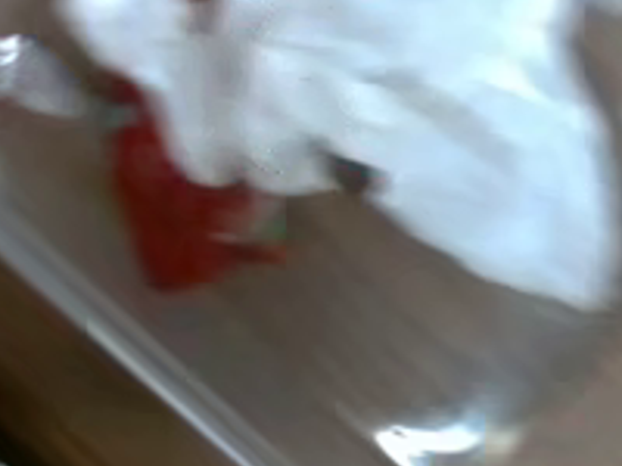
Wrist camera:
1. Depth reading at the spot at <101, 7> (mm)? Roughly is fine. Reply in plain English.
The spot at <101, 7> sits about 290 mm away.
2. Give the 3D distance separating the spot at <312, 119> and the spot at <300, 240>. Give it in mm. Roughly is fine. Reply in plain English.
Looks like 47 mm.
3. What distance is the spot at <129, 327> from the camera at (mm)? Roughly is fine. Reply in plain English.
I'd say 238 mm.
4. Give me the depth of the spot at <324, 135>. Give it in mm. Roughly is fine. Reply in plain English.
I'd say 295 mm.
